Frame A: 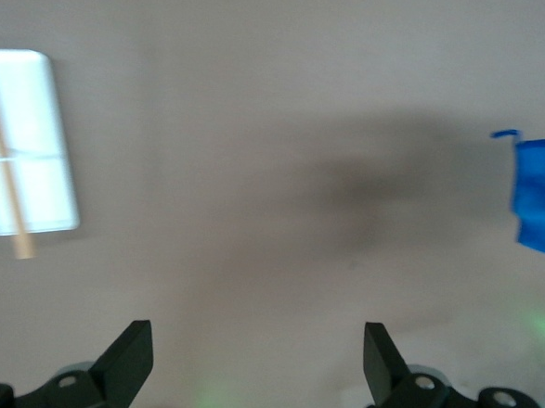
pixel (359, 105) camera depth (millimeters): 590
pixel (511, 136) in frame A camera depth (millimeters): 675
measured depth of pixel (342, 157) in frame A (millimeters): 606
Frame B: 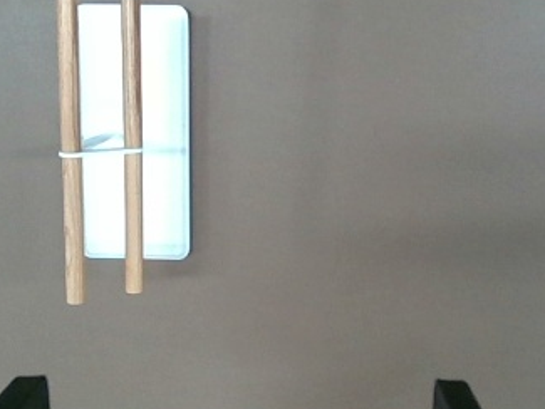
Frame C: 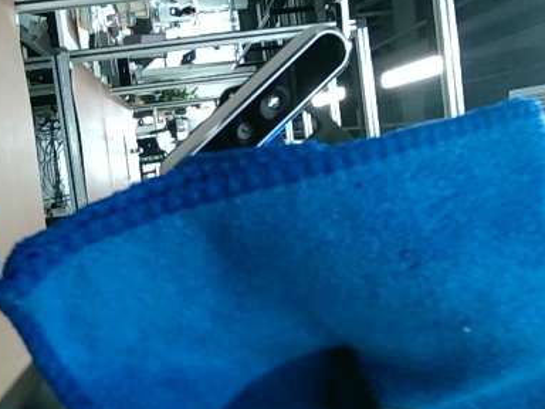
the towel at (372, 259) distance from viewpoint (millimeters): 127
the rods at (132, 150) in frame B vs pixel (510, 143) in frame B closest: rods at (132, 150) in frame B
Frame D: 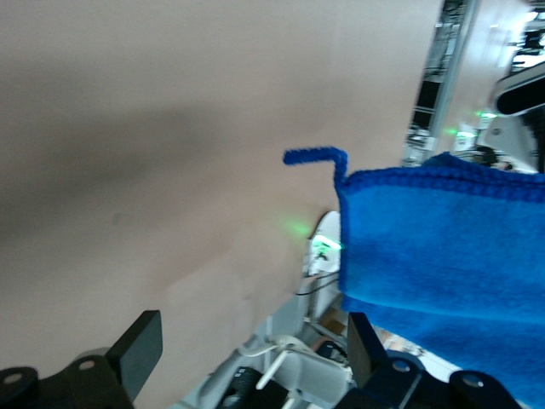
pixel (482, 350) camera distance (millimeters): 167
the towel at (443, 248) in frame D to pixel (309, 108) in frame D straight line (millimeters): 667
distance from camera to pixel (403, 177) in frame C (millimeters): 125
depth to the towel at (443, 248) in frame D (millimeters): 161
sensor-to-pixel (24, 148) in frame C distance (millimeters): 1305
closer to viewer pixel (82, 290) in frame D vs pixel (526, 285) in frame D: pixel (526, 285) in frame D
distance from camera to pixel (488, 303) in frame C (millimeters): 132
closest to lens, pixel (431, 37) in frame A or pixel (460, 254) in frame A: pixel (431, 37) in frame A
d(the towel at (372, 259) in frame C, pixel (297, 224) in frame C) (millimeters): 19
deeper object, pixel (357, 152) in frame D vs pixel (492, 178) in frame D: pixel (357, 152) in frame D
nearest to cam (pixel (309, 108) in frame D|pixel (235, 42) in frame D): pixel (235, 42) in frame D
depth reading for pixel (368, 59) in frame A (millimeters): 574
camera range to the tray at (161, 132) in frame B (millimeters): 617
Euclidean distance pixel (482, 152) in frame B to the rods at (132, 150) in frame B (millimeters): 327
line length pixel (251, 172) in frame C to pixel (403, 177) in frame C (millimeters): 34
